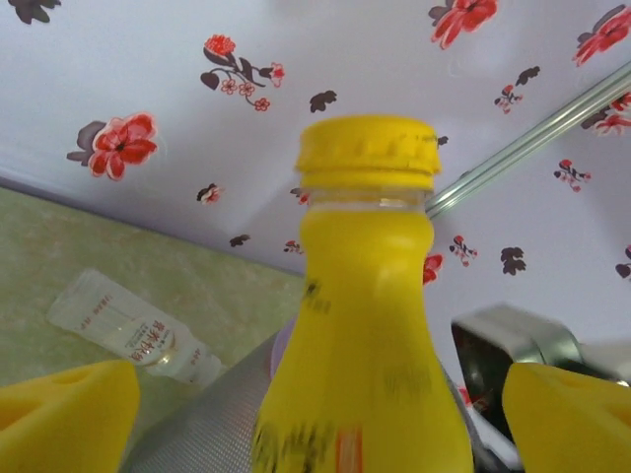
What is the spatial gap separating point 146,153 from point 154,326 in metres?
0.23

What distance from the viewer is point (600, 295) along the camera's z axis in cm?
66.2

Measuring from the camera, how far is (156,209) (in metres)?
0.60

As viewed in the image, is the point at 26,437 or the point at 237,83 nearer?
the point at 26,437

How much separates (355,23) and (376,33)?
35 millimetres

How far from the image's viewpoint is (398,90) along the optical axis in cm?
58.4

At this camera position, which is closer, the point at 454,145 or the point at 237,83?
the point at 237,83

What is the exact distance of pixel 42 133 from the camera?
447 millimetres

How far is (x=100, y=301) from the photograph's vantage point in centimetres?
40.5

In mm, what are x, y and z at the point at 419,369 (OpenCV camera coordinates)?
(27, 35, 101)

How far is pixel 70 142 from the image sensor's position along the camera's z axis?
467 millimetres

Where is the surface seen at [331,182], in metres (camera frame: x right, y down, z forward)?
(0.004, -0.015, 0.106)

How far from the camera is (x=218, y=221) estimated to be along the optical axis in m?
0.68

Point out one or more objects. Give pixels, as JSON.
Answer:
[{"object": "clear bottle", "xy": [128, 329]}]

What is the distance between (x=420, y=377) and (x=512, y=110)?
74.7 cm

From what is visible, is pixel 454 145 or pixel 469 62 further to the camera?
pixel 454 145

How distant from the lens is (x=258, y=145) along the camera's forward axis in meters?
0.58

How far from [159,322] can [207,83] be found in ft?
0.95
